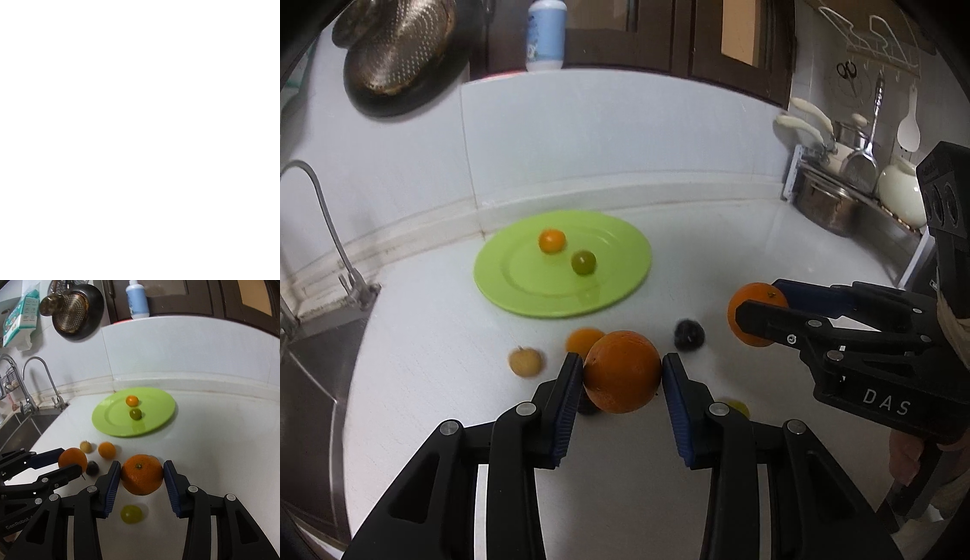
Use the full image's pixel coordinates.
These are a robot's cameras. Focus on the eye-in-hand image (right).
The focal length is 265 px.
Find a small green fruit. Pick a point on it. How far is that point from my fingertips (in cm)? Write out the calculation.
Where the fingertips would meet: at (621, 360), depth ≈ 13.1 cm
Small green fruit: at (582, 262), depth ≈ 28.6 cm
Ahead = object depth − fingertip depth = 28.6 − 13.1 = 15.5 cm
Right of the fingertips ≈ -4.2 cm
Down from the fingertips ≈ -6.7 cm
Straight-line distance = √(ahead² + right² + down²) = √(15.5² + (-4.2)² + (-6.7)²) = 17.4 cm
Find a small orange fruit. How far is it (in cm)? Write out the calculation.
Location: (551, 241)
Opposite edges: (537, 241), (566, 241)
Span in the image = 566 − 537 = 29 px
Actual span ≈ 3.7 cm
Depth = focal length × actual span / span in the image = 265 × 3.7 / 29 = 33.8 cm
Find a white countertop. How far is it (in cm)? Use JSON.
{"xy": [711, 267], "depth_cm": 33.2}
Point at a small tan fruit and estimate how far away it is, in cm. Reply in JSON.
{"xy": [524, 362], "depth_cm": 19.3}
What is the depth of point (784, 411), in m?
0.18
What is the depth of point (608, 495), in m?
0.14
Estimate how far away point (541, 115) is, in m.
0.31
